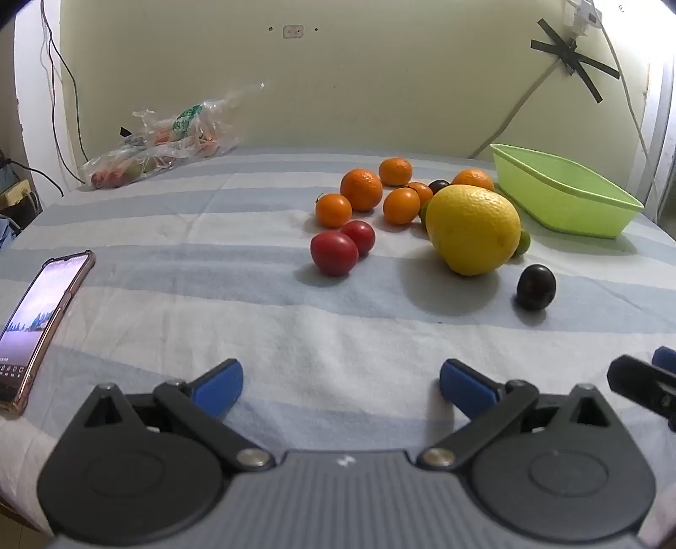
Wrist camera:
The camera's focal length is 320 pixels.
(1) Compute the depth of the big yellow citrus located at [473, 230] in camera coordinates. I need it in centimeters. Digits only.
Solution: 18.8
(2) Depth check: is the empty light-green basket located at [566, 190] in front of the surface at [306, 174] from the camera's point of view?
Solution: Yes.
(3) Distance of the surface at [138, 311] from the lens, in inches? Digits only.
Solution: 7.1
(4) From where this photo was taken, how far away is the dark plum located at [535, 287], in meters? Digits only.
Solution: 0.180
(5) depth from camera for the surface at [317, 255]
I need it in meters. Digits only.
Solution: 0.204
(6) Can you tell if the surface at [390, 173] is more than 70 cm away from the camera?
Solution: No.
